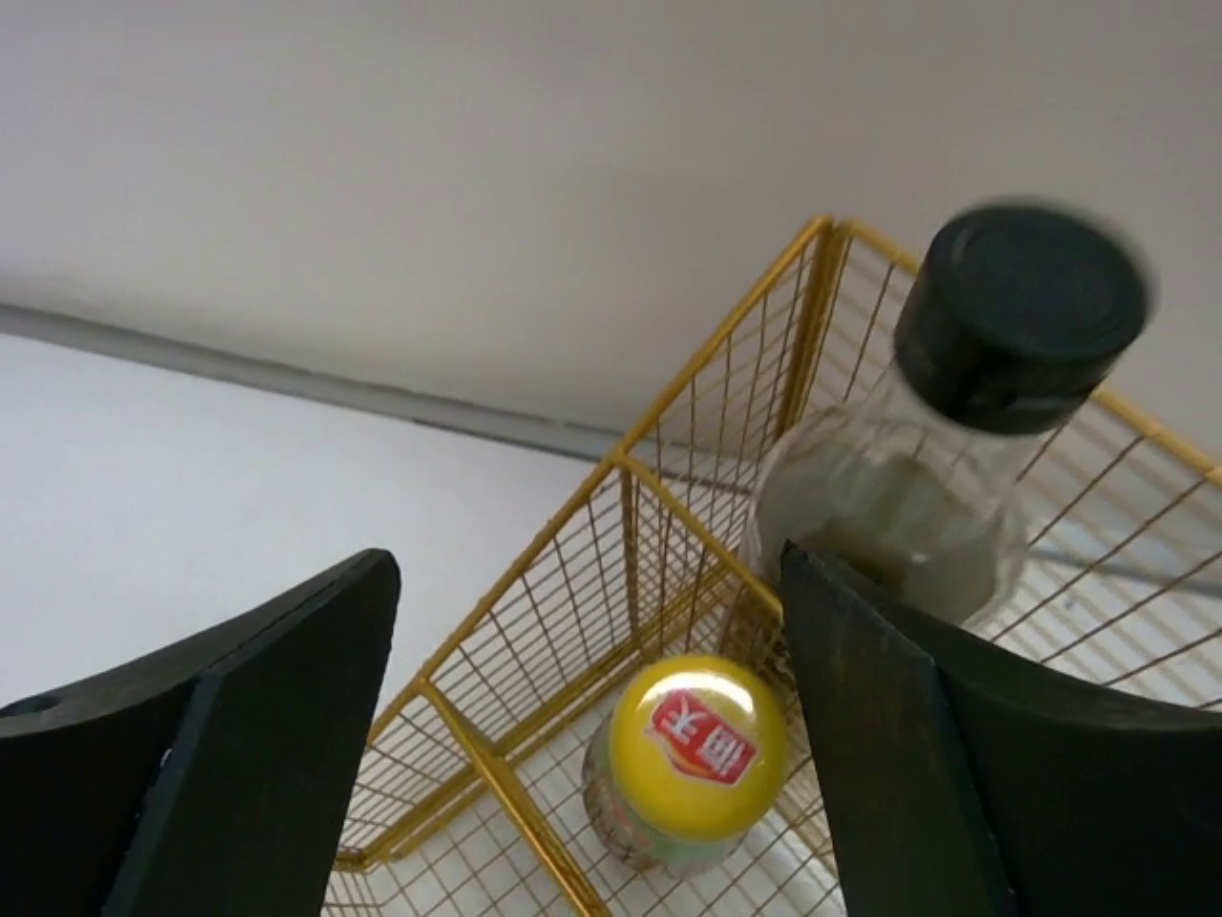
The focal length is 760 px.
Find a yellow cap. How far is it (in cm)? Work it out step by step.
Position in the image: (697, 725)
Edge pixels: (697, 656), (697, 839)
Size in pixels = 839 - 656 = 183 px
Physical size ~ 3.2 cm
Distance from the camera = focal length * physical size / size in pixels = 760 * 3.2 / 183 = 13.3 cm
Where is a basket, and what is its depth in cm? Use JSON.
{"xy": [464, 826], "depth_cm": 33.9}
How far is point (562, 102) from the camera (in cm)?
27.8
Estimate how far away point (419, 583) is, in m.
0.403
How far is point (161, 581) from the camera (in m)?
0.411
